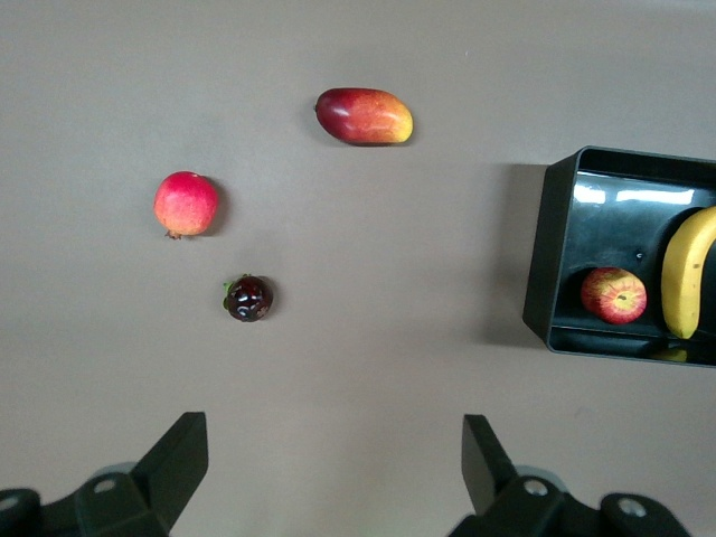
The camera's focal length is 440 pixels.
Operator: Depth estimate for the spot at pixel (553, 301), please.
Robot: about 0.507 meters
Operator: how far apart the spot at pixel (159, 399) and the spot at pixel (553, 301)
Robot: about 0.549 meters
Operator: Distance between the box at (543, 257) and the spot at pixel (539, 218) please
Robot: about 0.064 meters
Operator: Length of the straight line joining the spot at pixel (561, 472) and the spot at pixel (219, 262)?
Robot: about 0.587 meters
